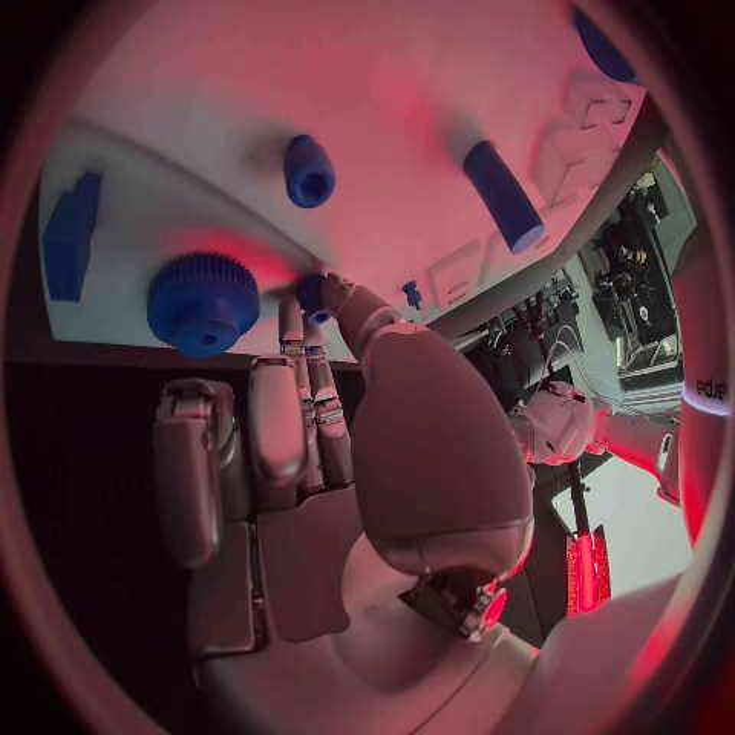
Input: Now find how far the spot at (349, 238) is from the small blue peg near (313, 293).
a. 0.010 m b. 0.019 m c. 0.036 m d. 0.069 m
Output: c
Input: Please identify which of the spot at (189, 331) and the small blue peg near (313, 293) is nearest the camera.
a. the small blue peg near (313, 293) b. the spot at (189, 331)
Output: b
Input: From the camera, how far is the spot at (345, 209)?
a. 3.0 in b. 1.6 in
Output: a
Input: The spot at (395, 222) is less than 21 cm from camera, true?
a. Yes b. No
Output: a
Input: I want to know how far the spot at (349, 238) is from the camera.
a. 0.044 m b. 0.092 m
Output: b
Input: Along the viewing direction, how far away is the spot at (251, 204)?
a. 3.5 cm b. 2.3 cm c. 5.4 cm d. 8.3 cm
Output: c
